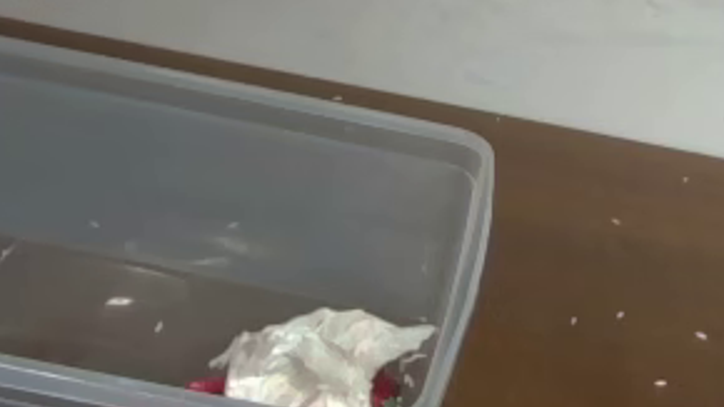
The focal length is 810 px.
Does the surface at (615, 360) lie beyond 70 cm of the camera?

no

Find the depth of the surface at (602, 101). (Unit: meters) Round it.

about 0.61 m

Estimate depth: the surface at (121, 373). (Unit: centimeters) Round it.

about 36 cm

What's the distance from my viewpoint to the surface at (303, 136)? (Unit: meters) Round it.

about 0.37 m

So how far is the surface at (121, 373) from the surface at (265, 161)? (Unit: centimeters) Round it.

about 11 cm

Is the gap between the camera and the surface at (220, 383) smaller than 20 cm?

no

